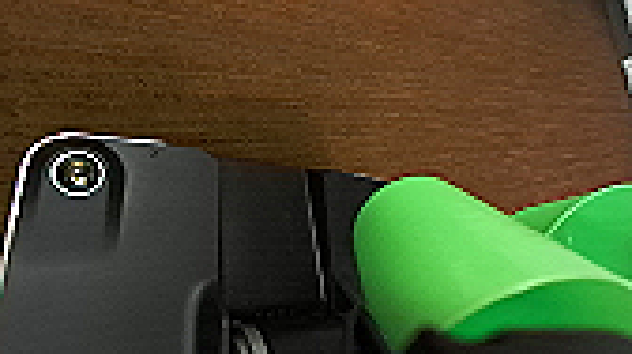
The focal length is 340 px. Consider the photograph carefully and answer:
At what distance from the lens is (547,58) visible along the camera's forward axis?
1834 mm

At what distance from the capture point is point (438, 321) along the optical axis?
0.134 m

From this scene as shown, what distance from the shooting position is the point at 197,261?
1.466 feet

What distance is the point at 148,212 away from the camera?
17.25 inches

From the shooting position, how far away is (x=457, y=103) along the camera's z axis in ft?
4.398

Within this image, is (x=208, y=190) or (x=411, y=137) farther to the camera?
(x=411, y=137)

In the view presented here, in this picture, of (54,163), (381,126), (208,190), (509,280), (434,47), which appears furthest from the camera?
(434,47)

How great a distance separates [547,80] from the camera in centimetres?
177.1

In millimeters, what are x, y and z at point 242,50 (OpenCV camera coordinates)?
(-190, -330, 889)

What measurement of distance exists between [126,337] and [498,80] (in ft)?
5.497

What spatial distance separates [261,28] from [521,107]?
4.311 feet

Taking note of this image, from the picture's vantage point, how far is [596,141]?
1750mm

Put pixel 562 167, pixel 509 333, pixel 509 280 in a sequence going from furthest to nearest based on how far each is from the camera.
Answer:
pixel 562 167 → pixel 509 280 → pixel 509 333

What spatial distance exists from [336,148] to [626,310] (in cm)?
85.7

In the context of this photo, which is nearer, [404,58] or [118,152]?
[118,152]

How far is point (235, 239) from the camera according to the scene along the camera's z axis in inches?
20.79

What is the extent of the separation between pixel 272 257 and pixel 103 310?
0.237 meters

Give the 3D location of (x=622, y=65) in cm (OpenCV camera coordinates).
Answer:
(170.8, -62.1, 189.8)

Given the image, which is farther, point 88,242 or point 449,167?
point 449,167

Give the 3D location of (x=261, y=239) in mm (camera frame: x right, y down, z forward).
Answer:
(-88, 100, 552)

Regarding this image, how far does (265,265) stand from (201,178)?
170mm

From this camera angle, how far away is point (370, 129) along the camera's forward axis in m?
1.082

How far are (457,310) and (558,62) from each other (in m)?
2.242
